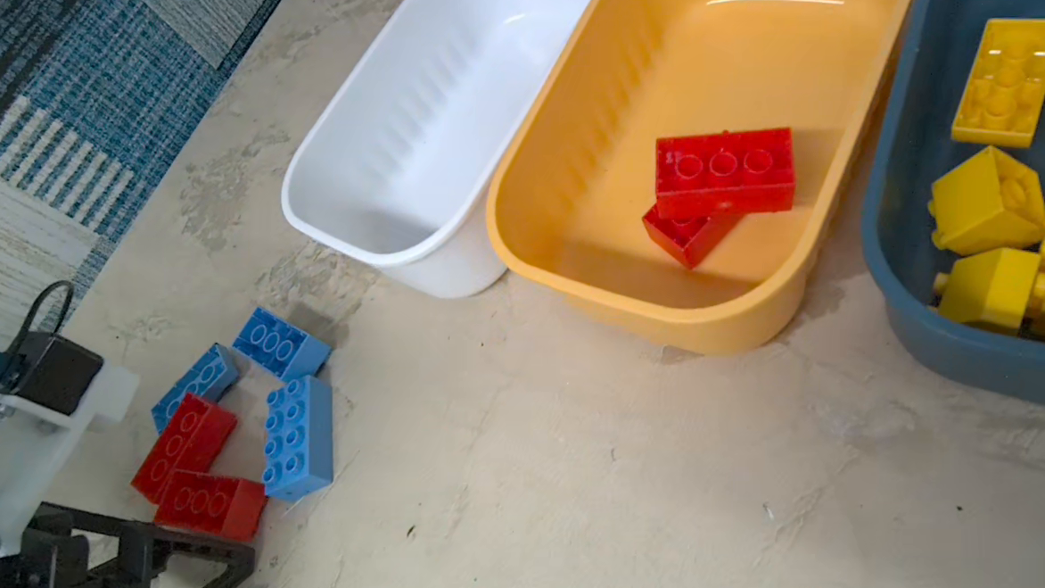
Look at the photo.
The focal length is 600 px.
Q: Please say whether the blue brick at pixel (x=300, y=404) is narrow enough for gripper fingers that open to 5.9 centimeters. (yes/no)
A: Yes.
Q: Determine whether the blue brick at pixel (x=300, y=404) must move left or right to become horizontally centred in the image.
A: right
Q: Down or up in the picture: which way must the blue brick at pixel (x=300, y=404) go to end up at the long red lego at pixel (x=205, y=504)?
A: down
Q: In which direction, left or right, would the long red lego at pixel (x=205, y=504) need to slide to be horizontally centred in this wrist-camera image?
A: right
